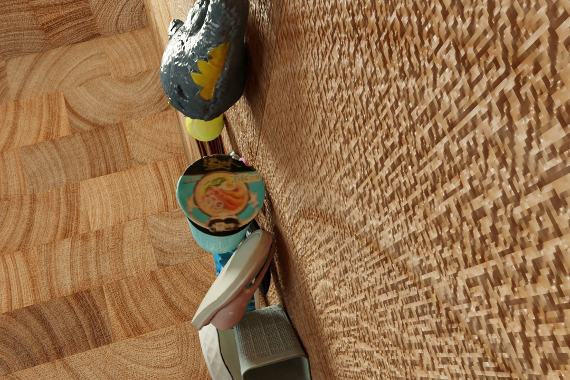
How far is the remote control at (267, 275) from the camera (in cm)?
74.0
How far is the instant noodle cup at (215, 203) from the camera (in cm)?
65.6
